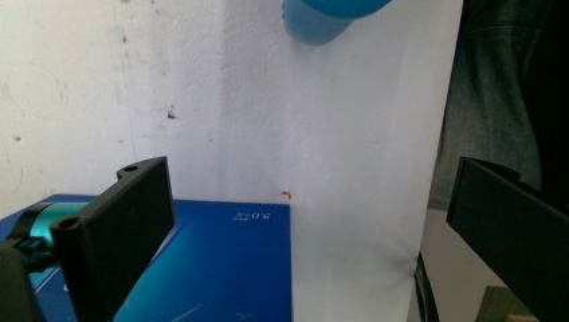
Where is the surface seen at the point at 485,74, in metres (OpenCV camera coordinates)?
(0.237, -0.102, 0.341)

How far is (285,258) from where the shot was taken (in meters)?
0.212

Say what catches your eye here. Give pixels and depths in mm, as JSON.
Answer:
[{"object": "blue cardboard box", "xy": [222, 267], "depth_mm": 198}]

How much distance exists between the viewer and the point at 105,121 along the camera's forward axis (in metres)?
0.277

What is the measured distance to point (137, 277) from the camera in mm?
77

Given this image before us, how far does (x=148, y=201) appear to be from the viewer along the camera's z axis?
0.083m

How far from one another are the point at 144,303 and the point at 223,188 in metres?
0.143

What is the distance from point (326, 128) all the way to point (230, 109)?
0.305 feet

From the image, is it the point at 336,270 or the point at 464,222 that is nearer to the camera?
the point at 464,222

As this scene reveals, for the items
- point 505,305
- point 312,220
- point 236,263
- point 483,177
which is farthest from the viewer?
point 505,305

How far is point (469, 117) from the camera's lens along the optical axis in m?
0.352

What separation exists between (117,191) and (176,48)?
0.222 m

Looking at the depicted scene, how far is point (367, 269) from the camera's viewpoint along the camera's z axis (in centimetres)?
32.2

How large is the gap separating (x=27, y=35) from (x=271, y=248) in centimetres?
28.4

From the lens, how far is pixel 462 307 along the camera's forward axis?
3.621ft

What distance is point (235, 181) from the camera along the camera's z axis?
0.294m

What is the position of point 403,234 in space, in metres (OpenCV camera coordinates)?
(0.126, 0.078, 0.310)

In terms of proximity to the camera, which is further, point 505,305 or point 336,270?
point 505,305
